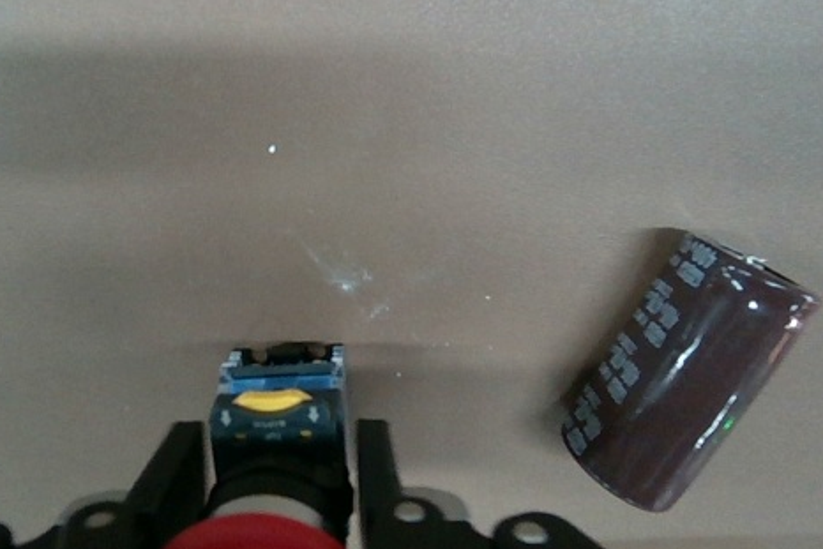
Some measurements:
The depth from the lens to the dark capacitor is 6 inches.
